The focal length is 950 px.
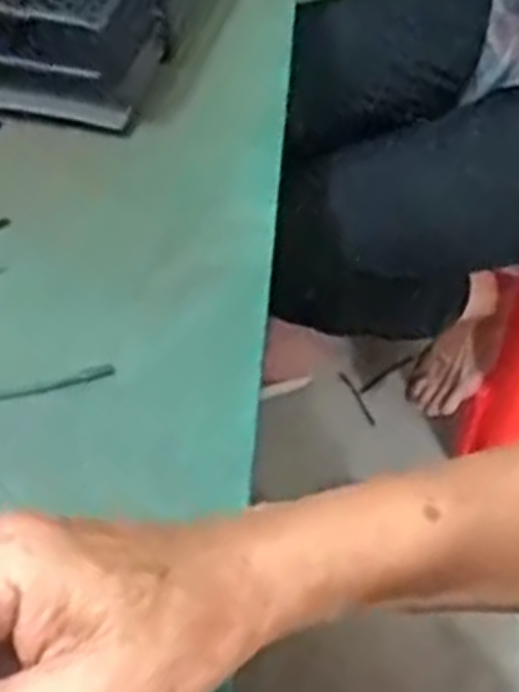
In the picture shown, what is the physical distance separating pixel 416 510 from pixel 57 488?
24.9cm

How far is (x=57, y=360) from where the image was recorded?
0.534 metres

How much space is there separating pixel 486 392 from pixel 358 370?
238 millimetres

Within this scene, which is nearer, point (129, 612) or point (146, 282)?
point (129, 612)

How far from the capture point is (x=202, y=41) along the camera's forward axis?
751mm

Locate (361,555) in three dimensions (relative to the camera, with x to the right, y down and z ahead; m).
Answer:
(0.030, 0.062, 0.276)

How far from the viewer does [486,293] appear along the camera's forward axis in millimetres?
1007

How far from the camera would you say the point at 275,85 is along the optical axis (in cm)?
70.4

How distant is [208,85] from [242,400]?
0.290 m

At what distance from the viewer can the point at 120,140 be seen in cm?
65.4

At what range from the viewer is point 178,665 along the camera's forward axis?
249 millimetres

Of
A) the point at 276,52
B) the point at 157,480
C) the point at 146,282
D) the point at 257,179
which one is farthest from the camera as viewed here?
the point at 276,52

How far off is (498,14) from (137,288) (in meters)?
0.464

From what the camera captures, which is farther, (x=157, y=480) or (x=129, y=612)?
(x=157, y=480)

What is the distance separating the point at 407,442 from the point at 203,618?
978mm

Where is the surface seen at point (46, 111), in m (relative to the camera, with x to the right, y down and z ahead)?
(-0.139, -0.155, 0.667)

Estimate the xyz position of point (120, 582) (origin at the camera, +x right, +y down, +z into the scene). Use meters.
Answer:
(-0.035, 0.061, 0.246)

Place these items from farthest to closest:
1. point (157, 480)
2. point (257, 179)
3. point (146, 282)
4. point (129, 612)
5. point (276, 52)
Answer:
point (276, 52) > point (257, 179) > point (146, 282) > point (157, 480) > point (129, 612)

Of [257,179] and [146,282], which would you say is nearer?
[146,282]

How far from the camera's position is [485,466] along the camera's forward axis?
12.07 inches

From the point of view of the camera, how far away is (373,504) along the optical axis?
11.52 inches

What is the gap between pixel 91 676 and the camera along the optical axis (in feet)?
0.790

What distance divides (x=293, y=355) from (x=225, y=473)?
2.639 ft
